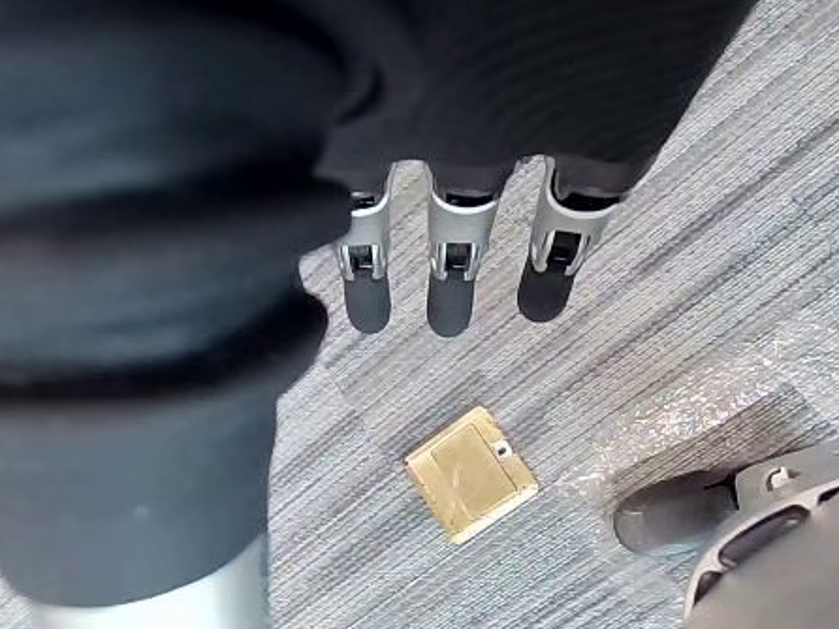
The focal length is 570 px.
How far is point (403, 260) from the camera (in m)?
0.66
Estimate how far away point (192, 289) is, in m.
0.04
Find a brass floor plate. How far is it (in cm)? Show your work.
Position in the image: (469, 475)
Endpoints: (441, 431), (499, 519)
Size in pixels = √((499 − 441)² + (519 − 431)²) = 105 px
Actual size ≈ 11.2 cm
Depth = focal length × actual size / size in pixels = 570 × 11.2 / 105 = 60.8 cm
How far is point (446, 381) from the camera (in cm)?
63.0
